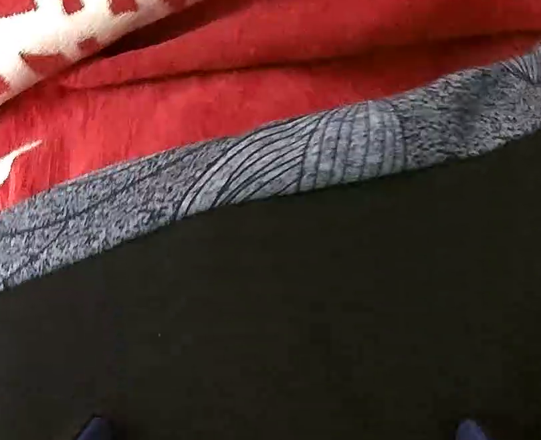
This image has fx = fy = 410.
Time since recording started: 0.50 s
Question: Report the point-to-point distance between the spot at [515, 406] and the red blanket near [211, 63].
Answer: My estimate is 16.4 cm.

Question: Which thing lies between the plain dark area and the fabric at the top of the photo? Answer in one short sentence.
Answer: A grey patterned strip with curved dark lines lies between them.

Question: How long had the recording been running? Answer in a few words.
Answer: 0.50 s

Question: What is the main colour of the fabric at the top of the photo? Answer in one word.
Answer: Red

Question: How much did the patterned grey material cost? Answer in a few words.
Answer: The photo can't tell.

